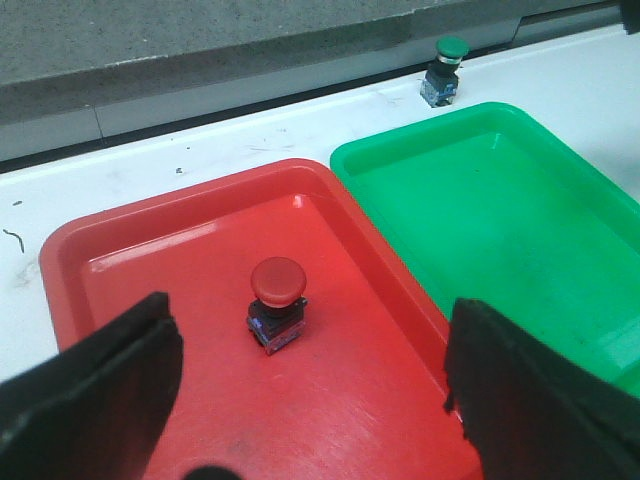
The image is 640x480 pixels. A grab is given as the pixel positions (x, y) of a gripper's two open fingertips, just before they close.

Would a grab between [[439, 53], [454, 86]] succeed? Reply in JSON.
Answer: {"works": true}

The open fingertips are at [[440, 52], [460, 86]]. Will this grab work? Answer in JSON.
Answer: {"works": true}

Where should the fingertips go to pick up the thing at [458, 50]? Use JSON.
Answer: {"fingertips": [[421, 62], [469, 74]]}

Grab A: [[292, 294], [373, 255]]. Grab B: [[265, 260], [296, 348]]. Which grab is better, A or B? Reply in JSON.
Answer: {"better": "B", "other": "finger_hits_object"}

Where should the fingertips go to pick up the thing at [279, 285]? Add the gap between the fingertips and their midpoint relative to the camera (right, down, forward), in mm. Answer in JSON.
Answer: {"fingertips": [[235, 300], [319, 303]], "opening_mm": 60, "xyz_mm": [-31, 61, 355]}

